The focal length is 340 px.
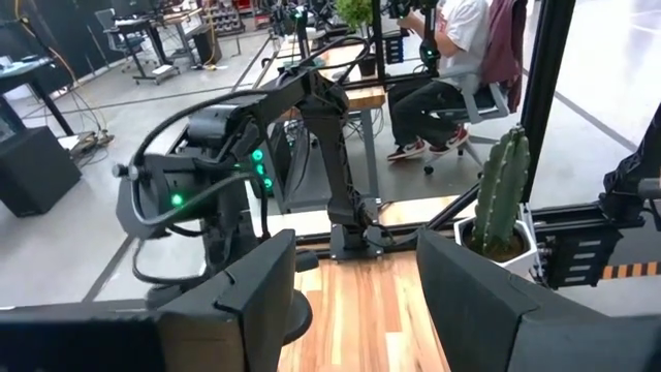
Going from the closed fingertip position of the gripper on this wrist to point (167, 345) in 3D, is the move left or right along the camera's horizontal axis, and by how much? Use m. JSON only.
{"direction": "left", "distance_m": 0.028}

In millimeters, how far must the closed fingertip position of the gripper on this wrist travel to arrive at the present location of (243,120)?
293

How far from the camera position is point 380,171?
2.744 m

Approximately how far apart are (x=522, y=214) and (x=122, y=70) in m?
7.416

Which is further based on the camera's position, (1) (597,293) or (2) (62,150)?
(2) (62,150)

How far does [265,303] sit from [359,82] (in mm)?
1877

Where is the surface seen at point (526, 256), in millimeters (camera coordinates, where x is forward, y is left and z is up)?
(581, -338, -118)

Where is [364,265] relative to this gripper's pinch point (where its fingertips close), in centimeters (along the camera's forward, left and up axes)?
(69.4, -6.5, -16.3)

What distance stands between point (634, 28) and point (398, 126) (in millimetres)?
4467

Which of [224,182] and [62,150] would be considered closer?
[224,182]

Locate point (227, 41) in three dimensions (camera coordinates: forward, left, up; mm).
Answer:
(6714, 2119, 2969)

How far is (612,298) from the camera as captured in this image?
5.162ft

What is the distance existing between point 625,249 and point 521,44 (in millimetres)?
1445

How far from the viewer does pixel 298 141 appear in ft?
10.107

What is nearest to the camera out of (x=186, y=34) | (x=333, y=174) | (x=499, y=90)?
(x=333, y=174)

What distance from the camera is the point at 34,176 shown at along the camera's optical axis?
9.810ft

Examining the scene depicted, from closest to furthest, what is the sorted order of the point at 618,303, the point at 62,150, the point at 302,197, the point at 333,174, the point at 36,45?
the point at 333,174 → the point at 618,303 → the point at 302,197 → the point at 62,150 → the point at 36,45

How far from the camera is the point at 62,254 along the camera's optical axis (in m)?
2.528

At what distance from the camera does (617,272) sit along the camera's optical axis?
87.7 centimetres

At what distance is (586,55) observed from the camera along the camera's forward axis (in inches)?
162.35

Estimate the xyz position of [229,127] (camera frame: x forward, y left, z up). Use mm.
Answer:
(352, 108, 65)

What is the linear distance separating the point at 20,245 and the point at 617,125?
5097 millimetres

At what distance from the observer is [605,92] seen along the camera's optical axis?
10.914 ft

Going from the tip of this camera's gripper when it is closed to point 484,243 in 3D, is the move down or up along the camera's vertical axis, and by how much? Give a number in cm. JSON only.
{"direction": "down", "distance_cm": 7.9}

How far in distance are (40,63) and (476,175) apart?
467.9cm

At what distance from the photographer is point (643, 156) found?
647 millimetres
